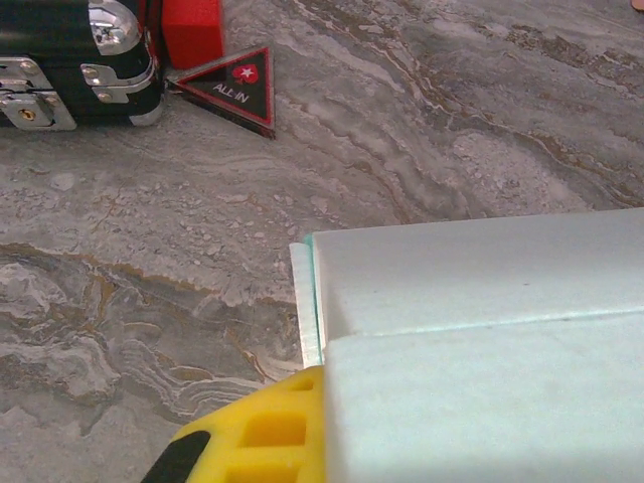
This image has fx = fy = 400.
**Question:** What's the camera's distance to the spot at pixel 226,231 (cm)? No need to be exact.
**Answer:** 19 cm

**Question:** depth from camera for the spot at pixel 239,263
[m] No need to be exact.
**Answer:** 0.18 m

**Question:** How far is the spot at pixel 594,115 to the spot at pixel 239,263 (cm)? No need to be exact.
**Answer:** 24 cm

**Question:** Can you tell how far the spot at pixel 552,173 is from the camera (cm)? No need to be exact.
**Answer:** 23 cm

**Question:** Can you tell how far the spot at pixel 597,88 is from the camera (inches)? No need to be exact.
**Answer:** 10 in

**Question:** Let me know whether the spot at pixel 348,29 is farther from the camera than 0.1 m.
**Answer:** Yep

